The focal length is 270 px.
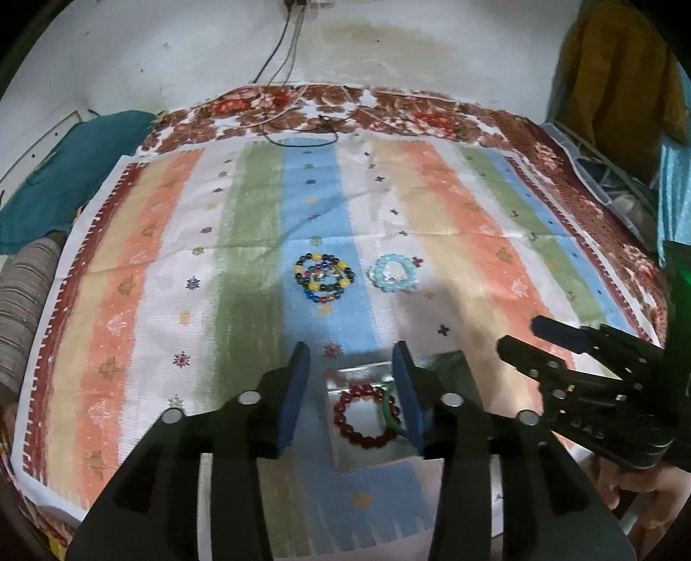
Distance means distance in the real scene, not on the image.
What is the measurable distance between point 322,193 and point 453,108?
77.8 centimetres

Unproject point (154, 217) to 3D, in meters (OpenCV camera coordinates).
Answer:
(-0.386, -0.133, 0.408)

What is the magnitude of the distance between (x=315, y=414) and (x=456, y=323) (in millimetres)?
215

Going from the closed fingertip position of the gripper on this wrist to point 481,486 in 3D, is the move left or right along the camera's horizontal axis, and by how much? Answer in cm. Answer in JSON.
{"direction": "right", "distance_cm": 3.0}

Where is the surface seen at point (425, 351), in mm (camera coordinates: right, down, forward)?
(92, 82, 311)

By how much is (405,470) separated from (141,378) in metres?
0.324

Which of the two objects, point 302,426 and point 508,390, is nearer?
point 302,426

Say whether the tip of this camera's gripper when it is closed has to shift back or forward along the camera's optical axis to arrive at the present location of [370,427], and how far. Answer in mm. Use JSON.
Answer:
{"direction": "forward", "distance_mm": 118}

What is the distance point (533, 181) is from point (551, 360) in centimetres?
86.4

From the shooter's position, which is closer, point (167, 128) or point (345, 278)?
point (345, 278)

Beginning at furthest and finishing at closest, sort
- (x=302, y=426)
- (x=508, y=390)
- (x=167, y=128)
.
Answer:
1. (x=167, y=128)
2. (x=508, y=390)
3. (x=302, y=426)

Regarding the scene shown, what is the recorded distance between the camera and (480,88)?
2.610 ft

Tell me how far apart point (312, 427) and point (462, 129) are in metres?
0.971

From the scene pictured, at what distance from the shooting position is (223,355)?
278 millimetres

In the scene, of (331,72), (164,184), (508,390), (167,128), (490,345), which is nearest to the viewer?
(508,390)

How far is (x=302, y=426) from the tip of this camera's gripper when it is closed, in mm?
165

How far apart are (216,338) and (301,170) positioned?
0.392 meters

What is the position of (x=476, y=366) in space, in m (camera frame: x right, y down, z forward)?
(0.161, 0.104, 0.300)

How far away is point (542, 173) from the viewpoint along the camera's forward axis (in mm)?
750

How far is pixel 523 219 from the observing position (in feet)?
1.724

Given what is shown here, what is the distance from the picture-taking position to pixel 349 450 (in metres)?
0.232

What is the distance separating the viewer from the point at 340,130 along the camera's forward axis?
671 mm

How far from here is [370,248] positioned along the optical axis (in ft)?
1.322

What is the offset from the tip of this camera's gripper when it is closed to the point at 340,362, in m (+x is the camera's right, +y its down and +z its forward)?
(-0.011, 0.054, 0.163)

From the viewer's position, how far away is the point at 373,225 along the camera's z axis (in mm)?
434

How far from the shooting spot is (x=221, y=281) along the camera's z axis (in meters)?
0.341

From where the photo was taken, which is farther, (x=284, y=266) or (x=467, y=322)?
(x=284, y=266)
